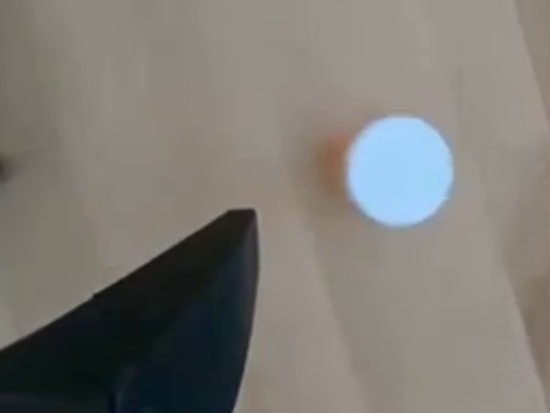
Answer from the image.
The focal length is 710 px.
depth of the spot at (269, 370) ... 353 mm.
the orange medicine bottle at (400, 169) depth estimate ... 285 mm.
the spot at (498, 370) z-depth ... 369 mm.
